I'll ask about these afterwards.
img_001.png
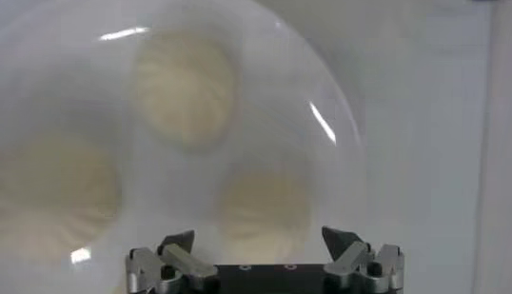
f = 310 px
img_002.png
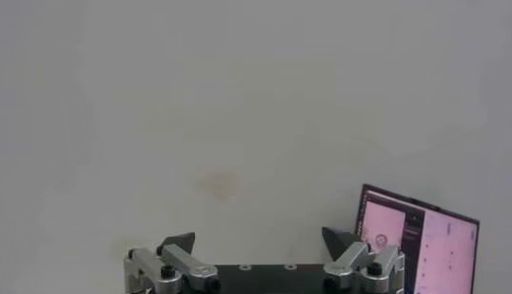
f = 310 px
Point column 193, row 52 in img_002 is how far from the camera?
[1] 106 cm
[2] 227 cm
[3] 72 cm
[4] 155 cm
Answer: 3
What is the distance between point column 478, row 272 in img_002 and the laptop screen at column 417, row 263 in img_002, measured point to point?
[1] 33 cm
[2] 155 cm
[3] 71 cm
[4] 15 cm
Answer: 1
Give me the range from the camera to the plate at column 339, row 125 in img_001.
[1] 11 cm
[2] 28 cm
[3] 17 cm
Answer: 2
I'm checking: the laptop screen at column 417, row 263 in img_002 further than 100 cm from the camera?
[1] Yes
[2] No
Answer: 2
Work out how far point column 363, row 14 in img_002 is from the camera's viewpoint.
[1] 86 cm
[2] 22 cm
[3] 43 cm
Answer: 1
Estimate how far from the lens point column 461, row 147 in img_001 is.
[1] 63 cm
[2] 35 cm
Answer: 2
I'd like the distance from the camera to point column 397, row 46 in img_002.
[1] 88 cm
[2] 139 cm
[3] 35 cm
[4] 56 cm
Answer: 1
